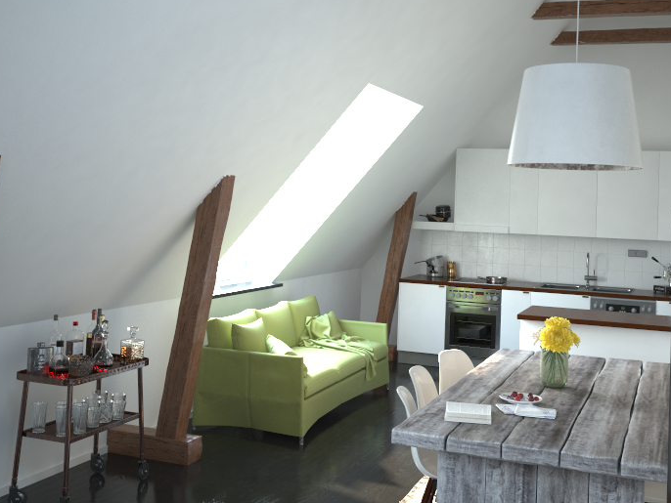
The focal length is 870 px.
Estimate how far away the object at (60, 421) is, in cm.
468.1
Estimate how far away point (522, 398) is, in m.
4.190
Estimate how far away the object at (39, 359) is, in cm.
472.8
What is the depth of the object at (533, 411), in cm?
398.2
